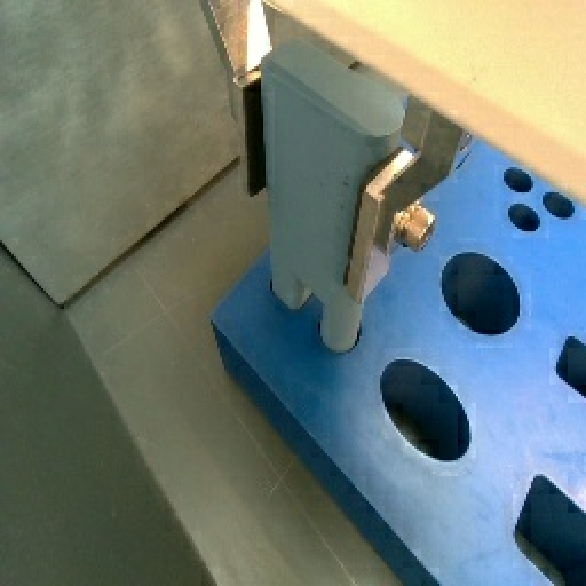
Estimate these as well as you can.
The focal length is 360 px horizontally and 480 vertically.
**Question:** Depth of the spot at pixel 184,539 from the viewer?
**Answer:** 0.199 meters.

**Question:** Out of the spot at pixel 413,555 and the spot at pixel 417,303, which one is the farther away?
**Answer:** The spot at pixel 417,303.

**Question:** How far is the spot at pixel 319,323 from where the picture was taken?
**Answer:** 0.199 meters.

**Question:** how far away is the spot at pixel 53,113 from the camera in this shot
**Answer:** 0.256 meters.

